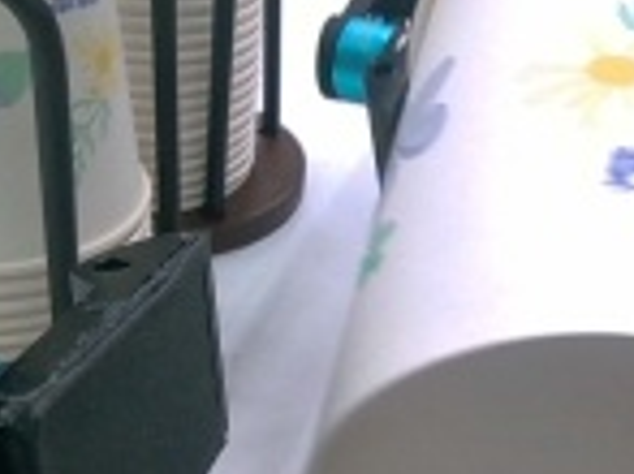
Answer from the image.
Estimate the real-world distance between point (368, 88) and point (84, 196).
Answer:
8.9 centimetres
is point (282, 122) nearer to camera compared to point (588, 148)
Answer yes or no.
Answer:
No
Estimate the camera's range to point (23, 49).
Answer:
20.9 centimetres
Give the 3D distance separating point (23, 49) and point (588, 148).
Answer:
14.9 centimetres
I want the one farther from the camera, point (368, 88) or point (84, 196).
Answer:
Point (84, 196)
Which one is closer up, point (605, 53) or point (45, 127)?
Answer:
Point (605, 53)
